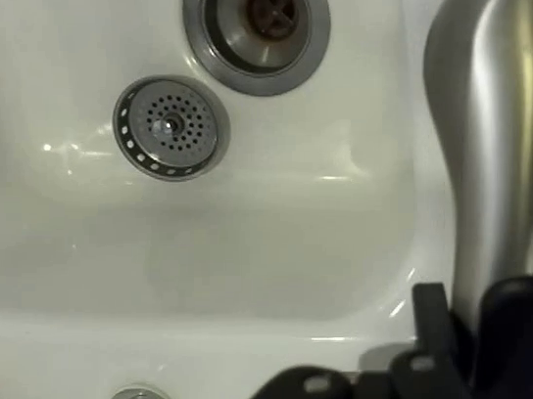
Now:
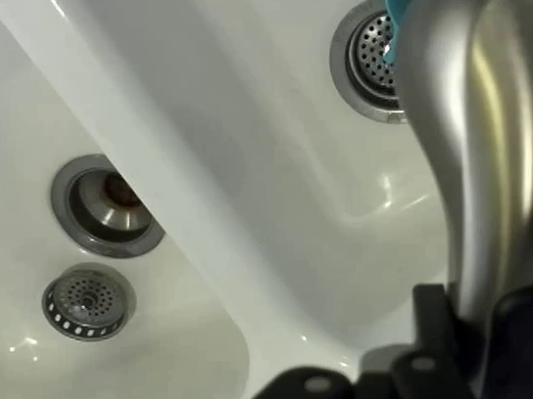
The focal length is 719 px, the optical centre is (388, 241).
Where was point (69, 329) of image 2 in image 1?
[131, 150]
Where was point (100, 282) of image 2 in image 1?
[197, 108]
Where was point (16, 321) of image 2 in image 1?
[65, 117]
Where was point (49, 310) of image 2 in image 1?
[120, 115]
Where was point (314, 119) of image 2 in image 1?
out of view
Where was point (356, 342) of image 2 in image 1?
out of view
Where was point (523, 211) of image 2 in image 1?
moved
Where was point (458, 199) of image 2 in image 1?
moved
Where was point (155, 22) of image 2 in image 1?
out of view
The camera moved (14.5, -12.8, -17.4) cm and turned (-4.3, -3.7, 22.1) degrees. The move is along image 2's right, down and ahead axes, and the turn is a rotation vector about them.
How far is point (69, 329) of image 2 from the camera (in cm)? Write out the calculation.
In image 1: (131, 150)
Lens distortion: small
Corrected for the turn = (131, 150) rotated by (4.3, 3.7, -22.1) degrees = (154, 192)
Parallax in y = 192 − 329 = -137 px
Pixels from centre = 192 − 241 = -49 px
Depth = (focal length × move down − pixels from centre × move ahead) / parallax = (719 × (-12.8) − (-49) × (-17.4)) / (-137) = (-9203.2 − 852.6) / (-137) = -10055.8 / (-137) = 73.4 cm
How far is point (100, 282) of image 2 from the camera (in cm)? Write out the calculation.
In image 1: (197, 108)
Lens distortion: small
Corrected for the turn = (197, 108) rotated by (4.3, 3.7, -22.1) degrees = (197, 129)
Parallax in y = 129 − 282 = -153 px
Pixels from centre = 129 − 241 = -112 px
Depth = (focal length × move down − pixels from centre × move ahead) / parallax = (719 × (-12.8) − (-112) × (-17.4)) / (-153) = (-9203.2 − 1948.8) / (-153) = -11152 / (-153) = 72.9 cm
